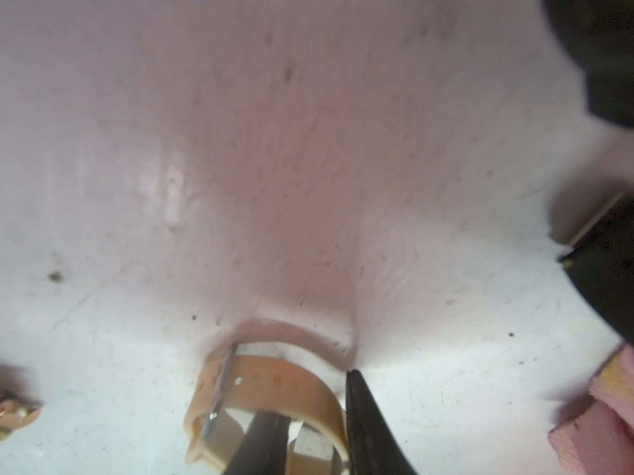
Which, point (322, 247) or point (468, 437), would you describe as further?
point (468, 437)

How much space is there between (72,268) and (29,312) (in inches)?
0.82

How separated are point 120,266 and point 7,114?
1.22 inches

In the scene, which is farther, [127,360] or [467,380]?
[467,380]

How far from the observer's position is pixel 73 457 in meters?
0.118

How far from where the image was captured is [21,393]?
8.5 centimetres

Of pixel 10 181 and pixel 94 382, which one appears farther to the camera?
pixel 94 382

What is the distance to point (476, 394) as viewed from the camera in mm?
128

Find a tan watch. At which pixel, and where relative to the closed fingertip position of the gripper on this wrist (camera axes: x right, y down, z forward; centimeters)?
[275, 382], offset (-1.2, -0.9, -1.6)

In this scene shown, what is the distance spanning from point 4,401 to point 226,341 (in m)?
0.069

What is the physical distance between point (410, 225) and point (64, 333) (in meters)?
0.094

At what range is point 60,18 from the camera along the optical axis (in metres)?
0.035

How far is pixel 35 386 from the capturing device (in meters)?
0.083

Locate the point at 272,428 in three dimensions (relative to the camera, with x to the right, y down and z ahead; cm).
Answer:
(-1.1, 4.6, 6.8)

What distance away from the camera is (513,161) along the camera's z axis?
0.182ft

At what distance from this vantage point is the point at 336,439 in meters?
0.083

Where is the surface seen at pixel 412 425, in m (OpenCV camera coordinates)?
(0.051, 0.094, 0.143)

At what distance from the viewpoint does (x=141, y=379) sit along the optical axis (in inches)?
3.47
